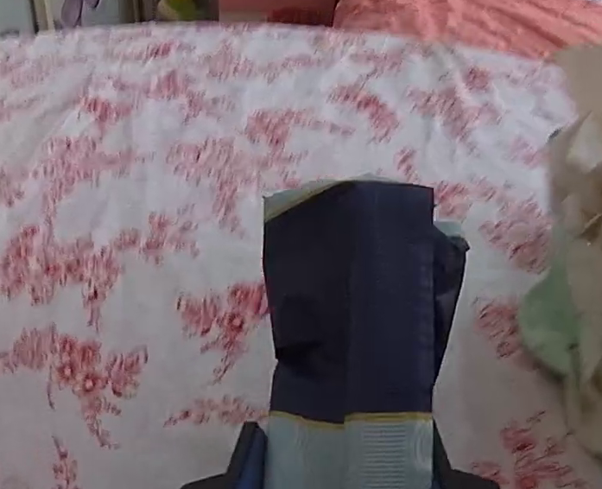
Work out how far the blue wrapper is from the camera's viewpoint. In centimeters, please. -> approx. 10 cm
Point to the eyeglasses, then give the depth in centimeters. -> I don't see the eyeglasses anywhere in the frame.
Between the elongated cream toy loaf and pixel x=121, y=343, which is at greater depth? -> I can't find the elongated cream toy loaf in this picture.
